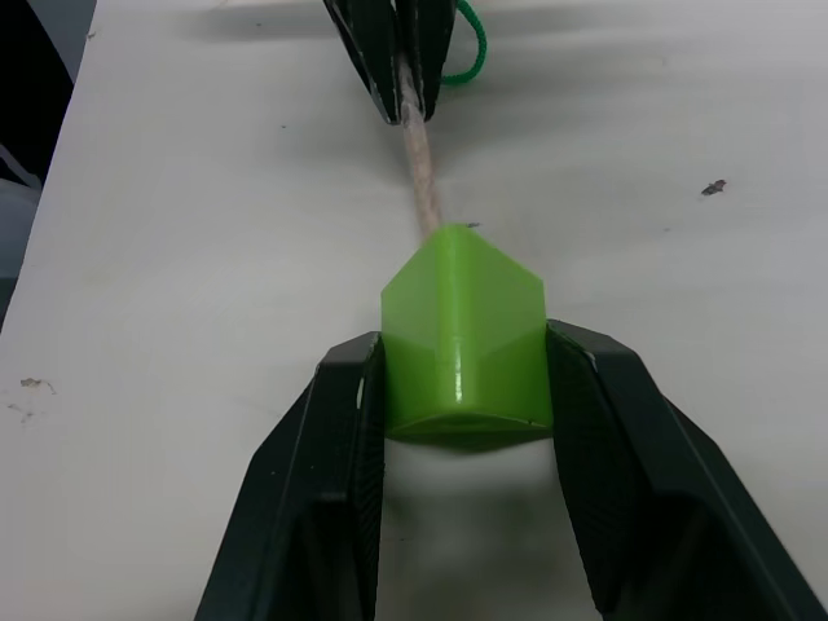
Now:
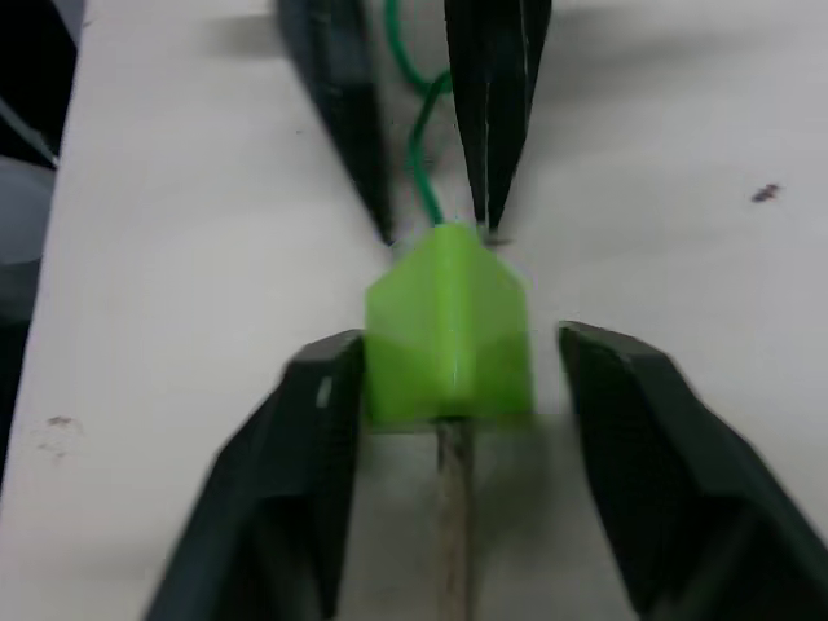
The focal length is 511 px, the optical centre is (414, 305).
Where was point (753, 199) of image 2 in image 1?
[705, 193]
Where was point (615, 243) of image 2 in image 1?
[576, 229]
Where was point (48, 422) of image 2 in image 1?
[19, 383]
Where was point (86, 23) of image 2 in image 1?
[90, 35]
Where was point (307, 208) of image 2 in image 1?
[288, 193]
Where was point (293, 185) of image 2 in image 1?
[276, 173]
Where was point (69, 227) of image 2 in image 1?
[58, 207]
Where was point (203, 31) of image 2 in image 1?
[200, 42]
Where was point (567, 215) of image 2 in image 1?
[532, 204]
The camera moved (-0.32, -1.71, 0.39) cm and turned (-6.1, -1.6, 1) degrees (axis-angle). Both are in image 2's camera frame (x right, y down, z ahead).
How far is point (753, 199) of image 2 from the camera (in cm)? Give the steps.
Match in image 1: (705, 193)
Lens distortion: small
Without the rotation = (705, 193) rotated by (6.1, 1.6, -1) degrees = (731, 126)
Parallax in y = 126 - 199 = -73 px
Pixels from centre = 126 - 305 = -179 px
Depth = (focal length * move down - pixels from centre * move ahead) / parallax = (511 * (-1.71) - (-179) * 0.39) / (-73) = (-873.81 - (-69.81)) / (-73) = -804 / (-73) = 11.0 cm
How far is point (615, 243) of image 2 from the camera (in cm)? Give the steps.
Match in image 1: (576, 229)
Lens distortion: small
Without the rotation = (576, 229) rotated by (6.1, 1.6, -1) degrees = (594, 168)
Parallax in y = 168 - 243 = -75 px
Pixels from centre = 168 - 305 = -137 px
Depth = (focal length * move down - pixels from centre * move ahead) / parallax = (511 * (-1.71) - (-137) * 0.39) / (-75) = (-873.81 - (-53.43)) / (-75) = -820.38 / (-75) = 10.9 cm
